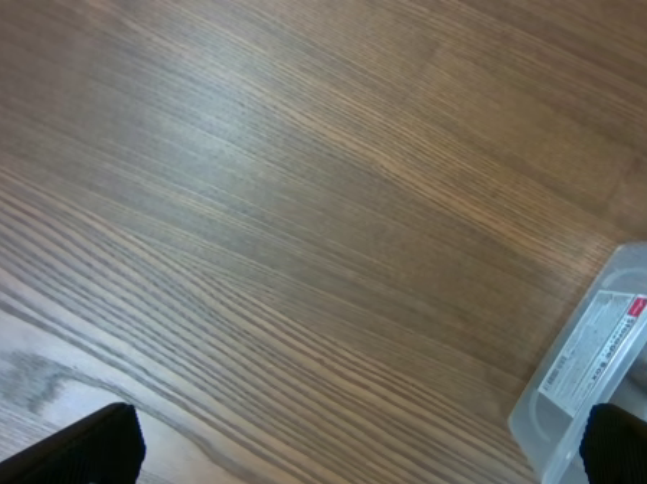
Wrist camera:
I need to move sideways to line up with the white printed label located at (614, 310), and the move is 0.151 meters to the right.
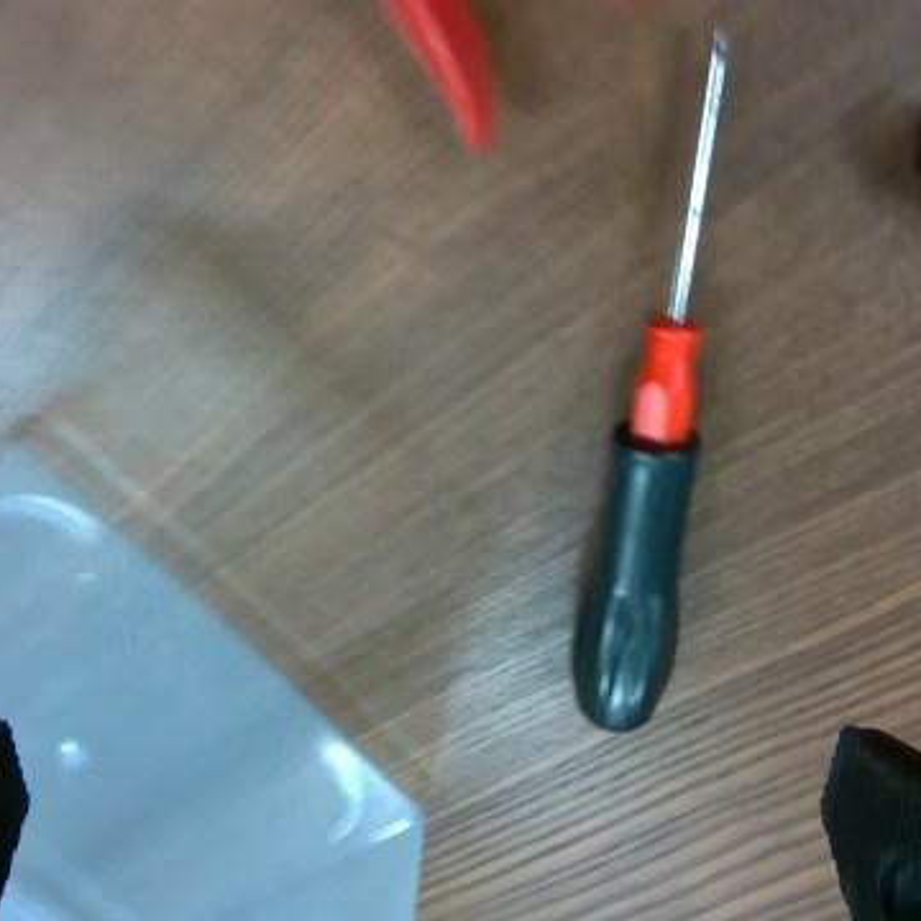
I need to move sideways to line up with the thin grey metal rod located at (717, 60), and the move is 0.051 meters to the right.
